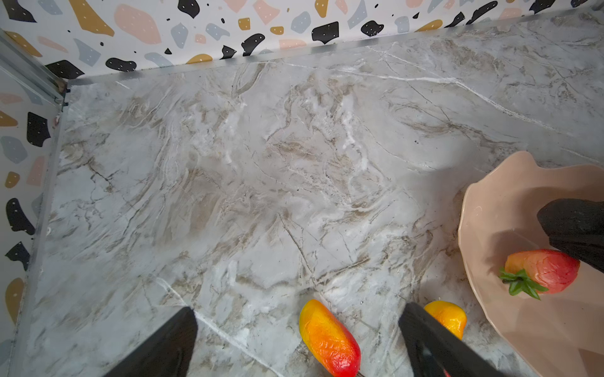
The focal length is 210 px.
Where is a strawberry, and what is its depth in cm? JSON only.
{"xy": [544, 270], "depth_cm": 24.1}
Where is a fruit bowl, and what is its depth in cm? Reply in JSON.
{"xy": [495, 228], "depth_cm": 29.8}
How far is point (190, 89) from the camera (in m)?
0.383
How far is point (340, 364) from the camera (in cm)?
22.0
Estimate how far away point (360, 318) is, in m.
0.269
